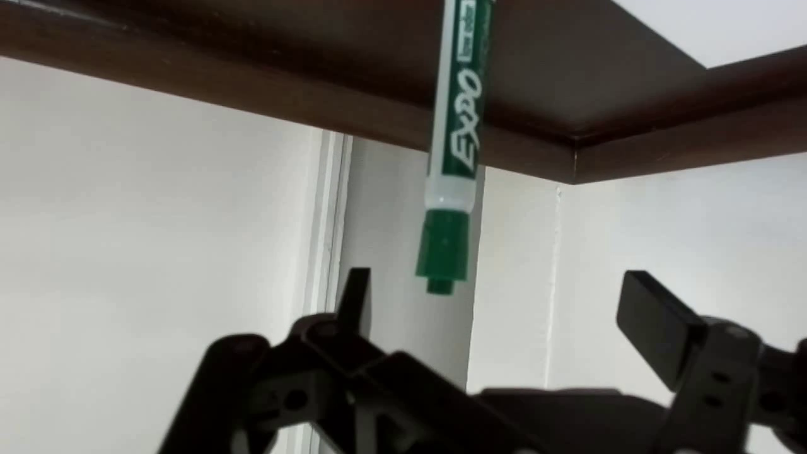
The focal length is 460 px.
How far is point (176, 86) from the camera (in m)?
0.258
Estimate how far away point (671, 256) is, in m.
0.363
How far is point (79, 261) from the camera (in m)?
1.046
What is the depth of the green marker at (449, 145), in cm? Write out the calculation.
Actual size ≈ 1.6 cm
Edge pixels: (432, 144), (479, 149)
Size in the image = √((479 − 432)² + (149 − 144)²) = 47 px
Distance from the camera = focal length × actual size ÷ size in the image = 460 × 1.6 ÷ 47 = 15.7 cm
